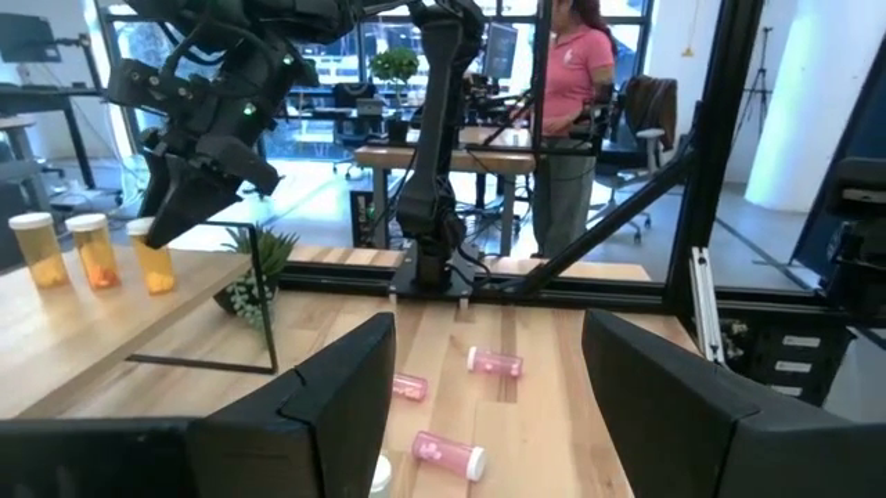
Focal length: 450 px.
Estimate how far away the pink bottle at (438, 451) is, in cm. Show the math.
Actual size ≈ 6.6 cm
Edge pixels: (413, 443), (484, 466)
Size in the image = sqrt((484 - 413)^2 + (466 - 443)^2) = 75 px
Depth = focal length * actual size / size in the image = 450 * 6.6 / 75 = 39.6 cm
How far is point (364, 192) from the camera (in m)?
2.627
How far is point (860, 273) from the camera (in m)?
0.602
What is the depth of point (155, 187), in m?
0.375
